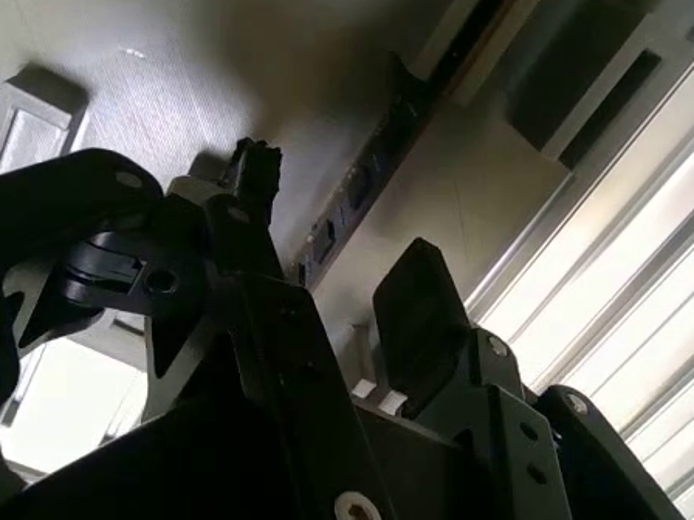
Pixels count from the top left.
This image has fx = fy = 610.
What depth would a depth sensor at the camera report for pixel 68,87 in millimetres?
146
what is distance of pixel 200,401 to the camera
Measure in millimetres.
79
Is pixel 67,290 nearer to the camera than pixel 643,441, or the other way round?
pixel 67,290
Compute the depth of pixel 597,268 in camera coordinates. Measure in millimetres.
191
